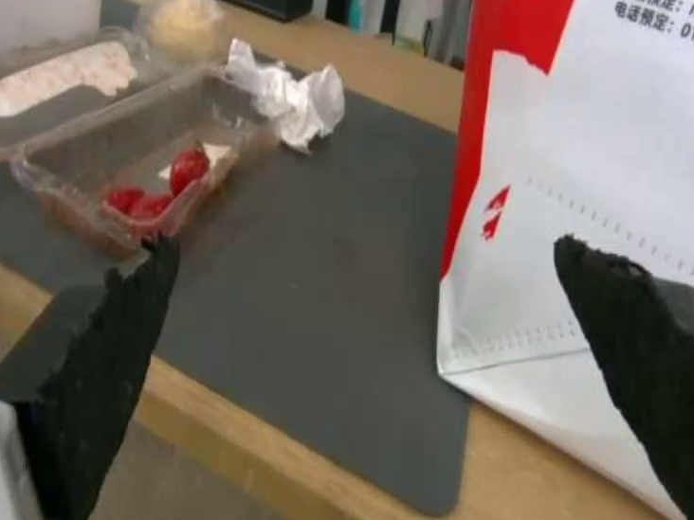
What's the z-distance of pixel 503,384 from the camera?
247 mm
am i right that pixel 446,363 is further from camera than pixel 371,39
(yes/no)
no
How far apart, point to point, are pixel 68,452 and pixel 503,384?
214 mm
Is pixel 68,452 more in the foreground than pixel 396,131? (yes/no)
yes
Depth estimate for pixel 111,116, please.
331 mm
